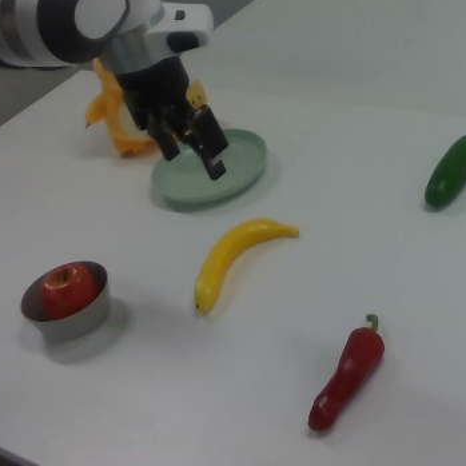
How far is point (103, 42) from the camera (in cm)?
78.1
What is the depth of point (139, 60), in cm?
86.5
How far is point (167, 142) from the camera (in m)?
1.02
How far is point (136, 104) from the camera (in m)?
0.91
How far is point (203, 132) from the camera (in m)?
0.91
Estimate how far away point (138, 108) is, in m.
0.91
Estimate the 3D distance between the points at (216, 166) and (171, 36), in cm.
17.4
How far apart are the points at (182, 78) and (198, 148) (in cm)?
8.4
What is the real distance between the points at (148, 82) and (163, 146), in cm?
14.8
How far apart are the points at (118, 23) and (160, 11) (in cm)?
8.7
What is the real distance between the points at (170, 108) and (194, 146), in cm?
5.2
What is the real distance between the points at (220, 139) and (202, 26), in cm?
13.7
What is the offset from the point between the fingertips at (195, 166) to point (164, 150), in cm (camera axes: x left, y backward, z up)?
4.1, -1.4, 2.0
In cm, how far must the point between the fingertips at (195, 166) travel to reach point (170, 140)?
5.0
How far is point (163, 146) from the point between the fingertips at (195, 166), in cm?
5.0
